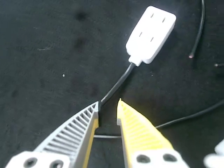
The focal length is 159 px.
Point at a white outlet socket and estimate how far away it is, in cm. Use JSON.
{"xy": [151, 33], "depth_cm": 15.2}
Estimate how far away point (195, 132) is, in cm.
14.2
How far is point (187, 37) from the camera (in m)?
0.164
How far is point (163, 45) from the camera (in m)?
0.167
